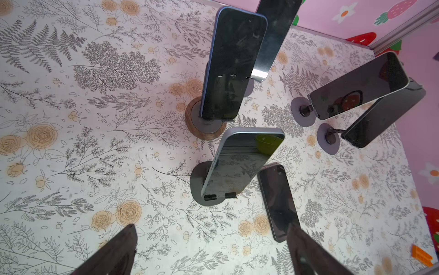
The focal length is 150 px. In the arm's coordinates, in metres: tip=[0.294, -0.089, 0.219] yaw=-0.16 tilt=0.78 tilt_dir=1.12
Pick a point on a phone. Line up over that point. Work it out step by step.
Phone: pixel (242, 164)
Where the gripper would land: (181, 204)
Error right in the image ~ 0.059 m
Error up in the image ~ 0.052 m
Image right, in the arm's axes = (cos(yaw), sin(yaw)) = (cos(-0.16), sin(-0.16)) = (0.987, -0.159)
Image up, in the arm's axes = (-sin(yaw), cos(yaw)) = (0.159, 0.987)
Move = error right * image right + error up * image up = 0.059 * (0.987, -0.159) + 0.052 * (0.159, 0.987) = (0.067, 0.042) m
New position = tip + move = (0.294, -0.089) + (0.067, 0.042) = (0.361, -0.047) m
Distance to move = sqrt(0.067**2 + 0.042**2) = 0.079 m
Already lined up (within 0.02 m)? 0.079 >= 0.02, so no
